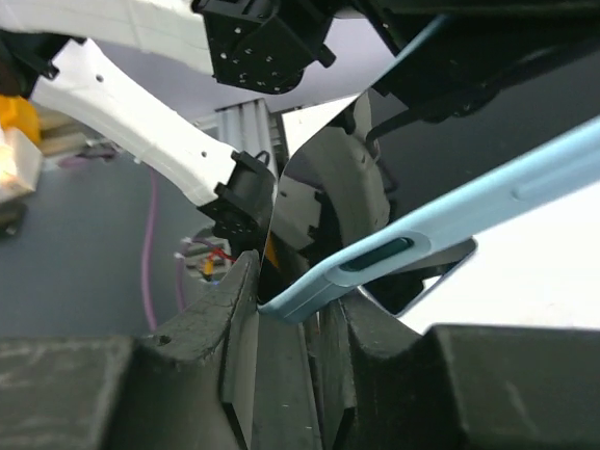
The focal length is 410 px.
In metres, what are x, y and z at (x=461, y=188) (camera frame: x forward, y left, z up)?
(0.074, -0.029, 0.007)

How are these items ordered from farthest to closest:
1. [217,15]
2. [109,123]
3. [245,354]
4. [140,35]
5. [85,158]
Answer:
[85,158] > [109,123] > [140,35] > [217,15] > [245,354]

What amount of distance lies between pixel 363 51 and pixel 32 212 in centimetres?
63.7

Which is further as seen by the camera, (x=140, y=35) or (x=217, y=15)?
(x=140, y=35)

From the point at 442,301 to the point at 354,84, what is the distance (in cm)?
43.1

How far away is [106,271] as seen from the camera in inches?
24.08

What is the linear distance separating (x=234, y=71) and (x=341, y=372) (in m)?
0.234

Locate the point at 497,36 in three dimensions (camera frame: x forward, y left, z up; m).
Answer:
(0.098, -0.048, 0.046)

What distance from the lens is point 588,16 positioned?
75mm

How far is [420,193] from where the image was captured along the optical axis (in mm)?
83

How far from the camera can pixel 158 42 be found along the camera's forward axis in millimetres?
277

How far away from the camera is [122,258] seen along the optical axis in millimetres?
619

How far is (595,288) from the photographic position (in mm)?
458

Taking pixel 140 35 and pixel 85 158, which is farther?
pixel 85 158

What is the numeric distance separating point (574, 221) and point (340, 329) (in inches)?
20.92

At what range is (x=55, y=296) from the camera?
0.607 meters

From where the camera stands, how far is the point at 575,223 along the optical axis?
50.1cm

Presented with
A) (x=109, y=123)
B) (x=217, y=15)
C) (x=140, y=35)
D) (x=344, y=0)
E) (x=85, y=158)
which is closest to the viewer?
(x=344, y=0)

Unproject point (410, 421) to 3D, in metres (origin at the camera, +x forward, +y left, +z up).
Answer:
(0.048, -0.013, -0.023)

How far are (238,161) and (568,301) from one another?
1.322ft

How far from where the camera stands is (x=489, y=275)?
49.0cm

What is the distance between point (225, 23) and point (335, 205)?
0.176 m

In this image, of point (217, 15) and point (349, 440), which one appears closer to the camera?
point (349, 440)
